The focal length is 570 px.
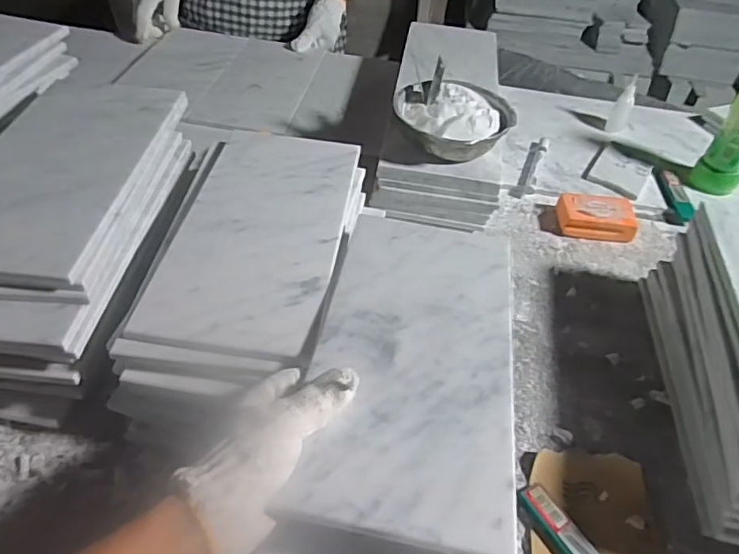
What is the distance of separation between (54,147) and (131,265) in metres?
0.145

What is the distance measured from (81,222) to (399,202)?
36.4 centimetres

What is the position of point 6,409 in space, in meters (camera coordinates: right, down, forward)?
(-0.319, 0.116, 0.502)

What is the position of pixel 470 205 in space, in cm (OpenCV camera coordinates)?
(12.6, -9.0, 70.8)

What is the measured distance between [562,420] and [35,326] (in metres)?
0.476

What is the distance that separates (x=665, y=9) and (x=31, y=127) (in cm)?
215.9

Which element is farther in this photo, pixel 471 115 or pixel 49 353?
pixel 471 115

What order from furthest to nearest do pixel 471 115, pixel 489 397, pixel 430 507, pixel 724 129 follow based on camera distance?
pixel 724 129 → pixel 471 115 → pixel 489 397 → pixel 430 507

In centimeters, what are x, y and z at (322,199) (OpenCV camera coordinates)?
(-4.8, -8.0, 57.3)

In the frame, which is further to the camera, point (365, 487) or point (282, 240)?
point (282, 240)

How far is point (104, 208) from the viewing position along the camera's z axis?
0.500 meters

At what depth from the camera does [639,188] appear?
832 mm

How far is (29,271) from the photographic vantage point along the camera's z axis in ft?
1.455

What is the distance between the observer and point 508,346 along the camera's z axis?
45.7 centimetres

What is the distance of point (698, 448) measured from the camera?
523 millimetres

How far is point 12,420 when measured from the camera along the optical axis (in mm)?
502

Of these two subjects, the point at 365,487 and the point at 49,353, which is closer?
the point at 365,487

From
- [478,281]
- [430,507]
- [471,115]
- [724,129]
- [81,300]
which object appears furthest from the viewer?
[724,129]

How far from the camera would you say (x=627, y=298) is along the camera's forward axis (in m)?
0.695

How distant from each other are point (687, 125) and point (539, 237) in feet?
1.510

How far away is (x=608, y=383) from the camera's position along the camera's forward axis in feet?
1.967

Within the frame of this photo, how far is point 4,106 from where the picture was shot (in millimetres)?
633

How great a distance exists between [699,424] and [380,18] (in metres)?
1.809
